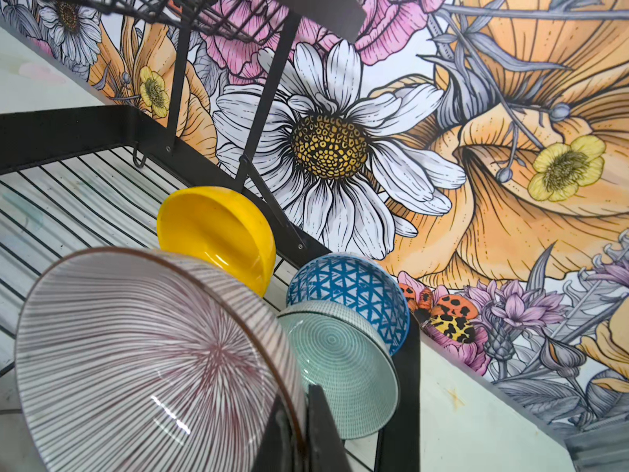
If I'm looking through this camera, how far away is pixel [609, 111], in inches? ~10.4 in.
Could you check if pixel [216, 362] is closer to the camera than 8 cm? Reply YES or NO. NO.
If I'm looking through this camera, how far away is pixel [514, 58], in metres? ~0.269 m.
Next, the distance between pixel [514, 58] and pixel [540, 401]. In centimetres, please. ~45.3 cm.
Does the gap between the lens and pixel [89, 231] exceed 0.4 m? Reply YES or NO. NO.
